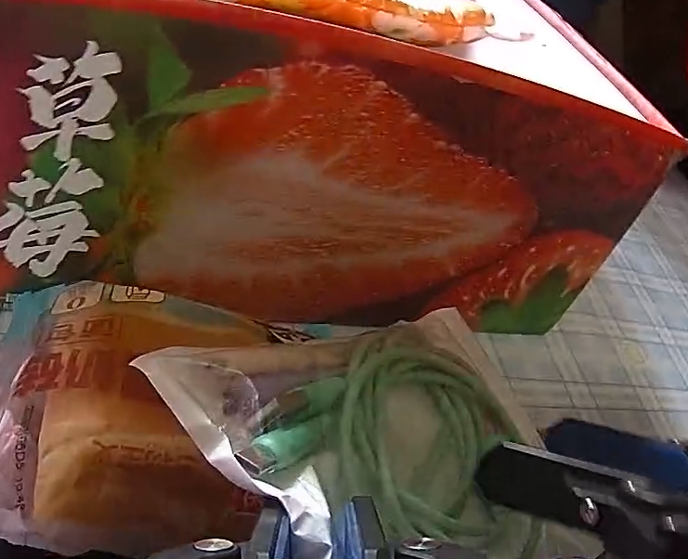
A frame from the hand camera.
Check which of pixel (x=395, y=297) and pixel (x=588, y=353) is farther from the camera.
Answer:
Pixel (x=588, y=353)
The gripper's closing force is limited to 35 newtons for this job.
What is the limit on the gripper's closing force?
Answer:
The closing force is limited to 35 newtons.
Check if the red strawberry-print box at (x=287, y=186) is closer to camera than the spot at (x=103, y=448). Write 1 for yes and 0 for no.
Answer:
0
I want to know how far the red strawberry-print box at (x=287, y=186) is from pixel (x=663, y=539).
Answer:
About 6.3 inches
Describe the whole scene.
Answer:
A large box printed with red strawberries and white Chinese characters stands on a surface with a checked pattern. In front of it are a packaged bread-like item and a clear bag holding a coiled green cable. Dark gripper parts show along the bottom edge and at the lower right.
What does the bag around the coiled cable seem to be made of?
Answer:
Clear, thin plastic
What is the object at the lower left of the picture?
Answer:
It is a clear printed packet with what looks like bread inside.
